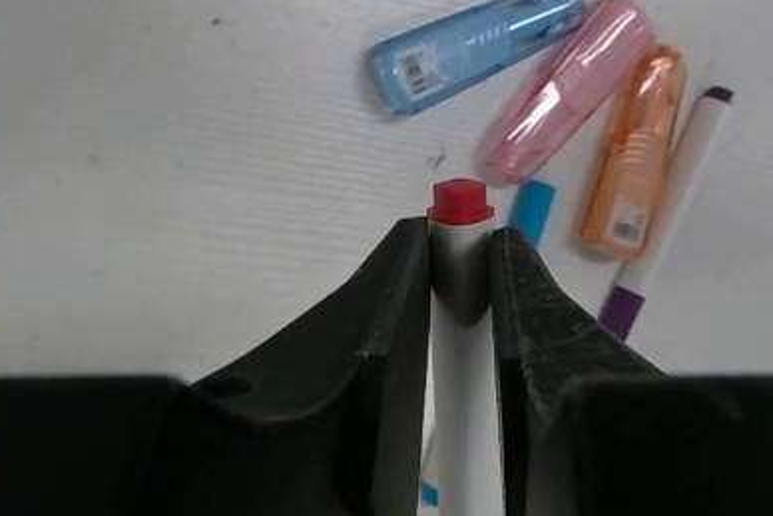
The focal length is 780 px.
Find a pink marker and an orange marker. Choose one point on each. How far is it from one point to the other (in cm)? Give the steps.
Pink marker: pixel (566, 88), depth ~ 28.6 cm
Orange marker: pixel (632, 152), depth ~ 29.9 cm
Offset across the image ~ 3.5 cm
Depth offset = 29.9 - 28.6 = 1.3 cm
Distance = sqrt(offset across the image**2 + depth offset**2) = sqrt(3.5**2 + 1.3**2) = 3.7 cm
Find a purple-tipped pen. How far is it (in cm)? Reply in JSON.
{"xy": [670, 198], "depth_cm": 31.1}
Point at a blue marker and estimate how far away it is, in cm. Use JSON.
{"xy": [477, 46], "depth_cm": 26.9}
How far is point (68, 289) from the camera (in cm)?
23.3
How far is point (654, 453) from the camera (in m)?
0.032
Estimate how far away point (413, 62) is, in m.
0.260
